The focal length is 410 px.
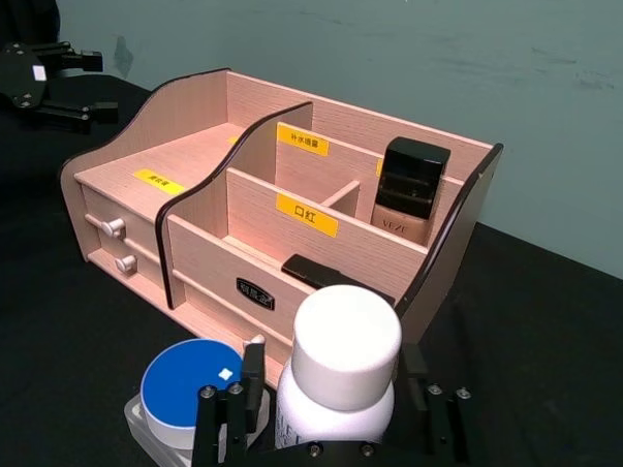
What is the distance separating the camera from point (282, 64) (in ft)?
1.847

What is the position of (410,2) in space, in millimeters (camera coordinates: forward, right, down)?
(427, 106, -246)

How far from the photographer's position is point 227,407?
0.133 m

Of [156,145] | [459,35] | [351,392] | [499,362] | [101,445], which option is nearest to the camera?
[351,392]

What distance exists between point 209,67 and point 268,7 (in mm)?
162

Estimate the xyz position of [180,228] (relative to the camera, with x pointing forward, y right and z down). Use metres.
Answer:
(0.267, -0.086, -0.003)

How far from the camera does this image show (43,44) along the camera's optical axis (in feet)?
1.227

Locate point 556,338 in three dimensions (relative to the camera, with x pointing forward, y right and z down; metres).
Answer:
(0.326, 0.198, 0.085)

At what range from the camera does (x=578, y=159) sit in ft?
1.295

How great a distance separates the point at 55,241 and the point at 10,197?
0.348 feet

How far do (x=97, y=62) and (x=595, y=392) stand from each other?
50.8 centimetres

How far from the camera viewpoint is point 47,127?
0.339m

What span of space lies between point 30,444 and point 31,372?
5.3 cm

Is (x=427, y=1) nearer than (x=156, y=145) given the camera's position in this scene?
No

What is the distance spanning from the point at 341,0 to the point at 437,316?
0.376 m

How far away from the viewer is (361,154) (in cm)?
29.8

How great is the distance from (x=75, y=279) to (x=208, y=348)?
18.1cm

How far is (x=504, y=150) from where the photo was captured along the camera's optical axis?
433 mm

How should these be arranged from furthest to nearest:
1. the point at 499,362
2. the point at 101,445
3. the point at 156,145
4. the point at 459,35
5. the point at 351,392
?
the point at 459,35, the point at 156,145, the point at 499,362, the point at 101,445, the point at 351,392

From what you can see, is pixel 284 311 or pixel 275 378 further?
pixel 275 378

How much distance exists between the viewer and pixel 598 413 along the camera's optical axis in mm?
273

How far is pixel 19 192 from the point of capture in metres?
0.443
